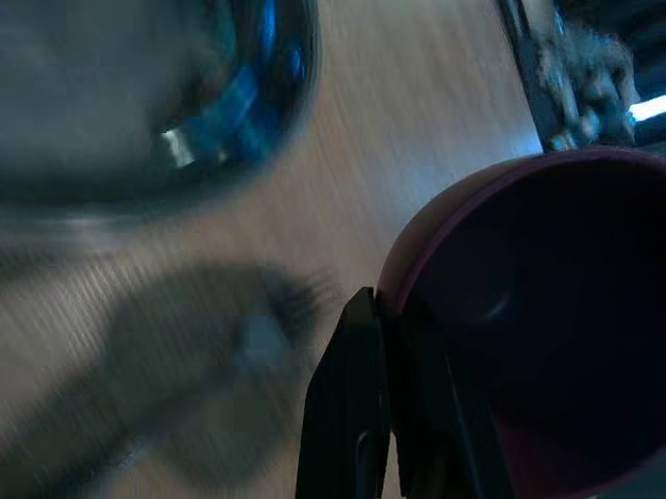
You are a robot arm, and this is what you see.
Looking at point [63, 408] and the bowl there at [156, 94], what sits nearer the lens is point [63, 408].
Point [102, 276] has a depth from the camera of 150 millimetres.
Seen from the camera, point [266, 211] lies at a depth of 209 millimetres.
